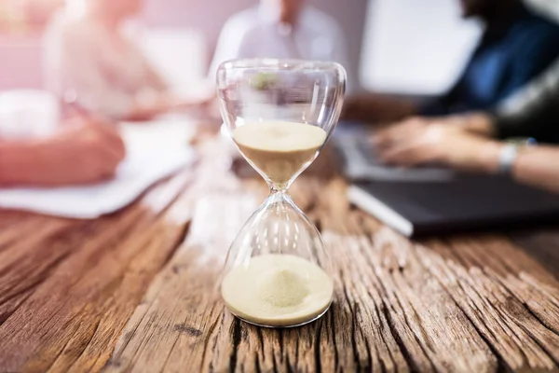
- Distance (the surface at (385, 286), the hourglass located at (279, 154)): 11.0 cm
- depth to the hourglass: 35.6 cm
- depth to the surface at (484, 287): 40.7 cm
